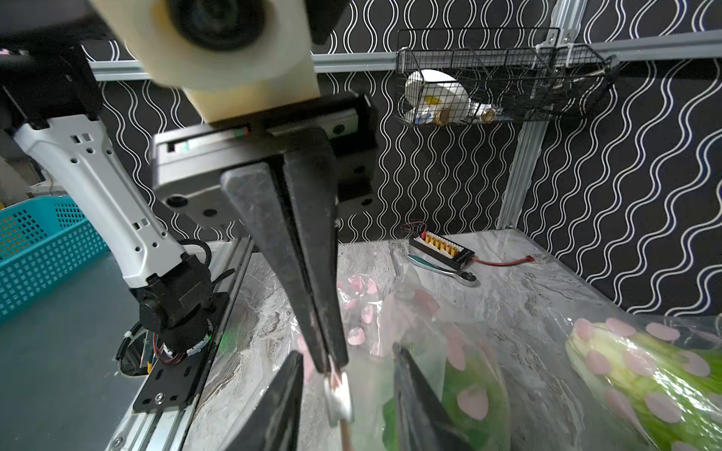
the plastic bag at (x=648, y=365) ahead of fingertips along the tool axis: 13 cm
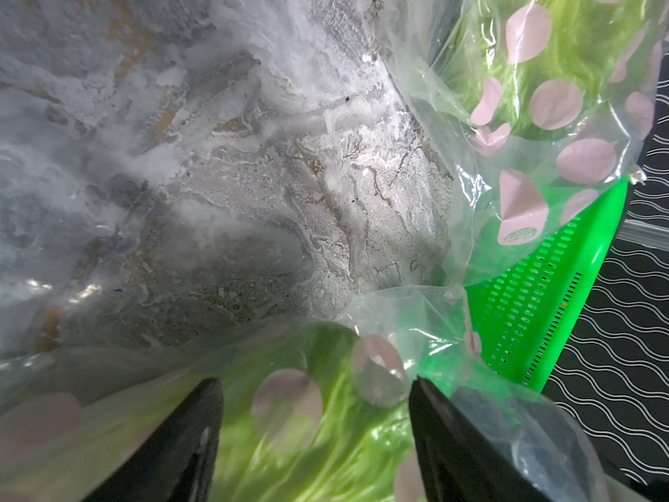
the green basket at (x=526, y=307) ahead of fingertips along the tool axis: 16 cm
